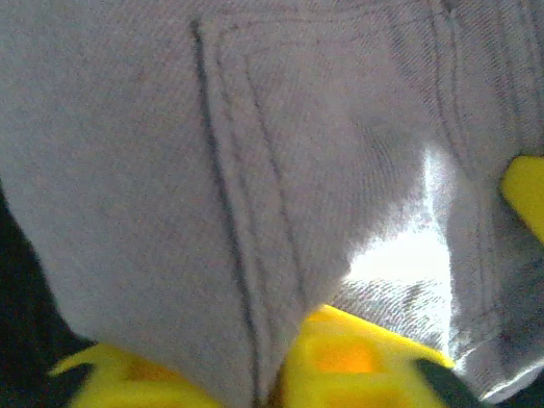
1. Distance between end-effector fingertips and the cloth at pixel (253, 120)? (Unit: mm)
48 millimeters
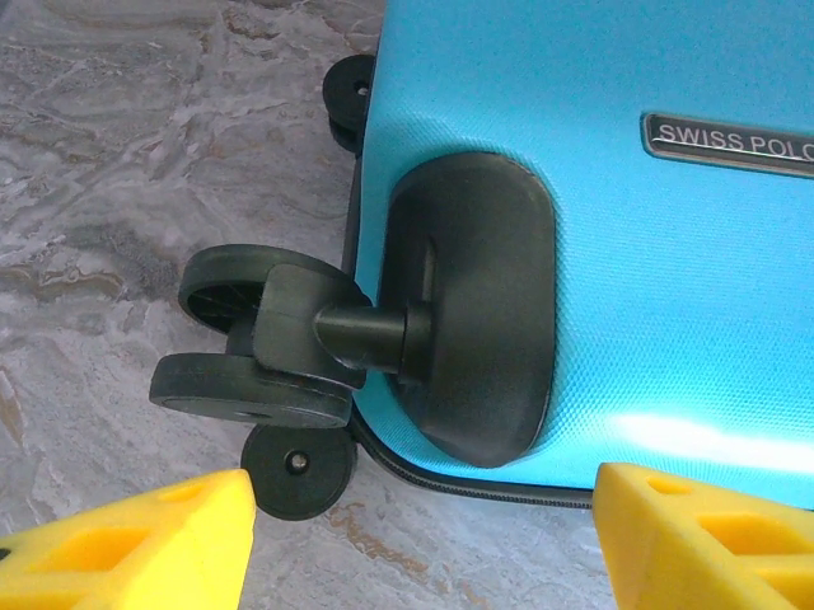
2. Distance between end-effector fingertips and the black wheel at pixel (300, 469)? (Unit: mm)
193 millimeters
